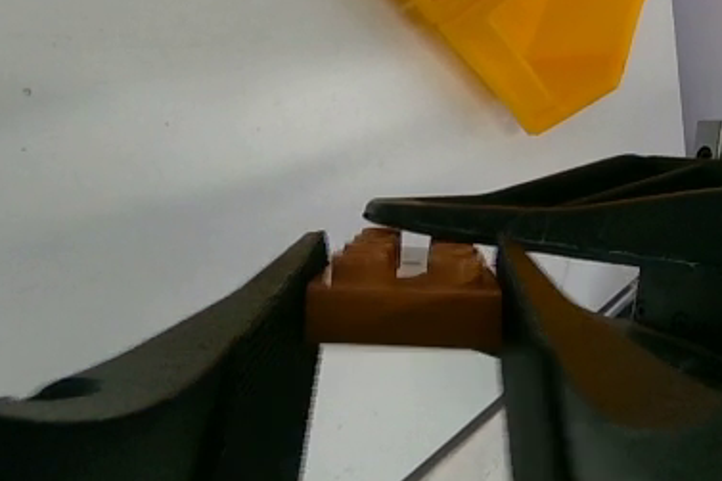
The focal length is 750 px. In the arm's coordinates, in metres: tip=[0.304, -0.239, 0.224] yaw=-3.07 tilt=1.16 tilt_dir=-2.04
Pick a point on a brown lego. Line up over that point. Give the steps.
Brown lego: pixel (447, 305)
Spot straight below the gripper: (408, 245)
Error right in the image ≈ -0.016 m (measured parallel to the ground, though from here the point appears right of the landing spot)
Error up in the image ≈ -0.008 m
Image right, in the arm's axes = (cos(yaw), sin(yaw)) = (cos(-3.07), sin(-3.07)) = (-0.997, -0.072)
Image up, in the arm's axes = (-sin(yaw), cos(yaw)) = (0.072, -0.997)
Move = error right × image right + error up × image up = -0.016 × (-0.997, -0.072) + (-0.008) × (0.072, -0.997) = (0.015, 0.009) m
New position = tip + move = (0.304, -0.239) + (0.015, 0.009) = (0.319, -0.230) m
Length of the move = √(0.015² + 0.009²) = 0.017 m
Lined up before moving (within 0.02 m)? 0.017 < 0.02, so yes
